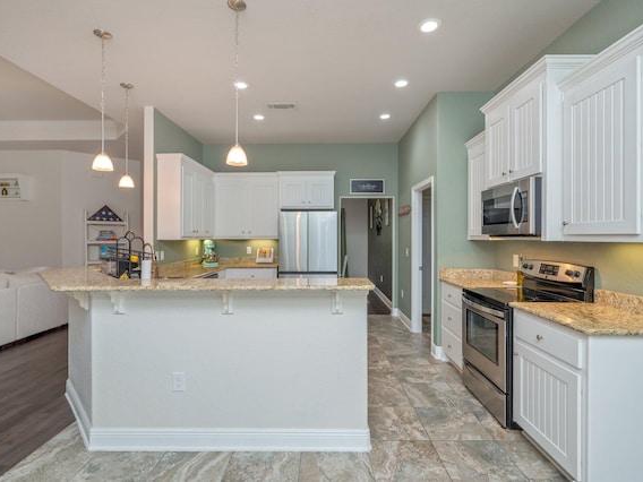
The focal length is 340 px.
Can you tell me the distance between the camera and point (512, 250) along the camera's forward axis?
10.7 ft

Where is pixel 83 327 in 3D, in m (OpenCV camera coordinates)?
(-1.65, 0.60, 2.43)

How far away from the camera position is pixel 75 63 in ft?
10.4

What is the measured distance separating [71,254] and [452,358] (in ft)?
21.3

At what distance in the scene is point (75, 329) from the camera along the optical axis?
2.65 metres

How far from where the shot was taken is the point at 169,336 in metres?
2.21

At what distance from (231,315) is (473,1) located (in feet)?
8.69

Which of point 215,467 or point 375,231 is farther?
point 375,231

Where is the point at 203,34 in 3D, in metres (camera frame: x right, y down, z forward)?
(-0.92, -1.61, 2.67)

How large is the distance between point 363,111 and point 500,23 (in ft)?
6.35

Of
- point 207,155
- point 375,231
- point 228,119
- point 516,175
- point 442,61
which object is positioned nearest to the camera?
point 516,175

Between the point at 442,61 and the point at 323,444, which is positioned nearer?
the point at 323,444

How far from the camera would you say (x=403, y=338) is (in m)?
4.40

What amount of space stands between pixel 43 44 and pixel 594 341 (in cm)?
435

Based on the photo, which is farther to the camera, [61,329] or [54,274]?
[61,329]

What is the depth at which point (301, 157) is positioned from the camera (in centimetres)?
570

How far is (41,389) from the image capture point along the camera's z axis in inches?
121

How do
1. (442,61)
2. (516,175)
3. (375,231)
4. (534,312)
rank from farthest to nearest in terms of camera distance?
(375,231) > (442,61) > (516,175) > (534,312)

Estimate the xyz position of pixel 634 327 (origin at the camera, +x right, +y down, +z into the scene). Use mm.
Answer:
(1548, 428, 1594)

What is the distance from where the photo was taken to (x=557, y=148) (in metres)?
2.15

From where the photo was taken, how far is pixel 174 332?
7.26 ft

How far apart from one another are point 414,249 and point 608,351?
3060mm

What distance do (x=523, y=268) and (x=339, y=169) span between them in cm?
349
